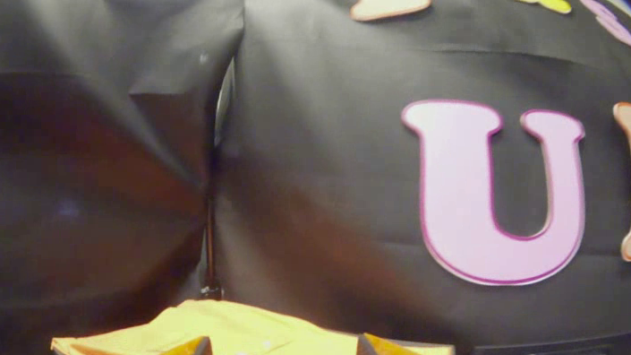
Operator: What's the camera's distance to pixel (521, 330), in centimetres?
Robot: approximately 28.3cm
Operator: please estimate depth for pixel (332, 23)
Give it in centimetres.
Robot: approximately 47.0cm
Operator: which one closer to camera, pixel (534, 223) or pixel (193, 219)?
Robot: pixel (534, 223)
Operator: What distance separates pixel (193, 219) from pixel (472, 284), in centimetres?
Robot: approximately 43.9cm
